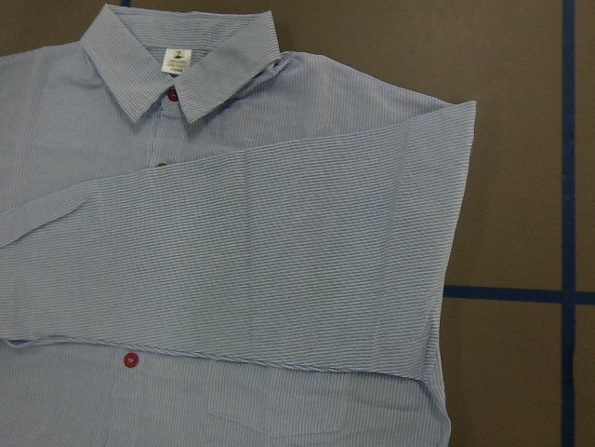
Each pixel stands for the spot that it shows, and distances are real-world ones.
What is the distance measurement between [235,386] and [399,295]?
0.507 feet

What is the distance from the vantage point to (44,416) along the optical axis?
37.7 cm

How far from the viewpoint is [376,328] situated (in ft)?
1.139

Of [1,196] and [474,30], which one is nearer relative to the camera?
[474,30]

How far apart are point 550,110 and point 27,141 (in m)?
0.473

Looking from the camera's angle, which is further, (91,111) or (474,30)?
(91,111)

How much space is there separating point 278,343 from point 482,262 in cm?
18.1

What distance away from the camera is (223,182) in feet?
1.248

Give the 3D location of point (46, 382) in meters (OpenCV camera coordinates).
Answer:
(-0.224, 0.142, 0.380)

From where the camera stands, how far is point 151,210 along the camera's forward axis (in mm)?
385

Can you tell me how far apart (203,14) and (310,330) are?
0.995 feet

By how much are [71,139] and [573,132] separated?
0.444 metres

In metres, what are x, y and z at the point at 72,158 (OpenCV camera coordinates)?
(-0.211, -0.059, 0.402)

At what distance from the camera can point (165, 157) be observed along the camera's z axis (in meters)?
0.393

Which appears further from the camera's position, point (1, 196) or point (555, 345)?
point (1, 196)

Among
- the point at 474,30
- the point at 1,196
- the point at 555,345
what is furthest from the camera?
the point at 1,196

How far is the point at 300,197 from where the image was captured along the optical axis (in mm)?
371

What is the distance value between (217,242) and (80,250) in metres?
0.127

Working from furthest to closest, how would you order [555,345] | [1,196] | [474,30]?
[1,196], [474,30], [555,345]

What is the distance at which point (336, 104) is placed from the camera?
378 millimetres

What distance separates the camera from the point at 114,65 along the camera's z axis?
0.401 m

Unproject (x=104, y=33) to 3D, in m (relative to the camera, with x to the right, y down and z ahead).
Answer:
(-0.183, -0.178, 0.404)

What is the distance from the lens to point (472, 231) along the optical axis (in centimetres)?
35.5
